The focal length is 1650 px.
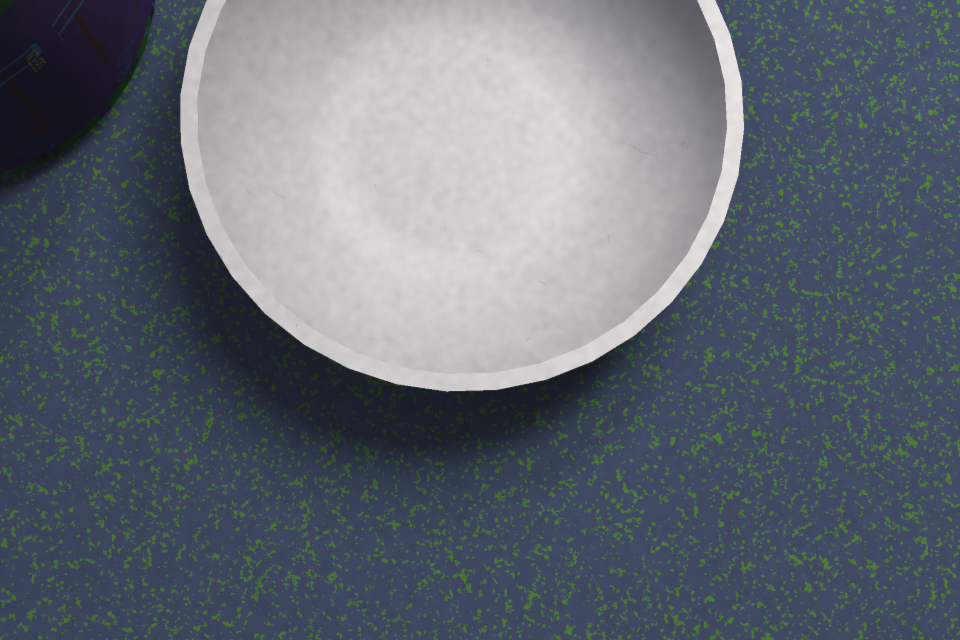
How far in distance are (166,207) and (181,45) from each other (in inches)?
1.28

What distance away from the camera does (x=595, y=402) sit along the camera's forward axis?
12.34 inches

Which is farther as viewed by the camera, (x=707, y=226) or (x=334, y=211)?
(x=334, y=211)

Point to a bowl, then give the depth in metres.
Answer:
(462, 173), 0.316 metres

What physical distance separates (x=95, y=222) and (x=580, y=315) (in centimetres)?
9.5

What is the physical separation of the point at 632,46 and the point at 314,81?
6.1cm

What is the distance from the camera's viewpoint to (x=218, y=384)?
31.3 centimetres

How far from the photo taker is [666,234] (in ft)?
0.981

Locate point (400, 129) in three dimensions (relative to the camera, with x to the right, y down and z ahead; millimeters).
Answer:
(-15, -36, 317)

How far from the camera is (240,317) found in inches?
12.39

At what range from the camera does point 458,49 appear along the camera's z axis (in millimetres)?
320

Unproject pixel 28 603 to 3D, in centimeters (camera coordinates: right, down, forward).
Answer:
(-8.3, 5.2, 30.6)

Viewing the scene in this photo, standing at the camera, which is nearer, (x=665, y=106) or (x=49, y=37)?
(x=49, y=37)

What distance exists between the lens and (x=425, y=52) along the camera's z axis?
31.9cm

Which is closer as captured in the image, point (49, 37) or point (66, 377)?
point (49, 37)

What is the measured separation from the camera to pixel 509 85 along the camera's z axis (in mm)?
319

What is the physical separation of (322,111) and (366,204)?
0.020 m

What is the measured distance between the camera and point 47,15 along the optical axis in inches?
10.38
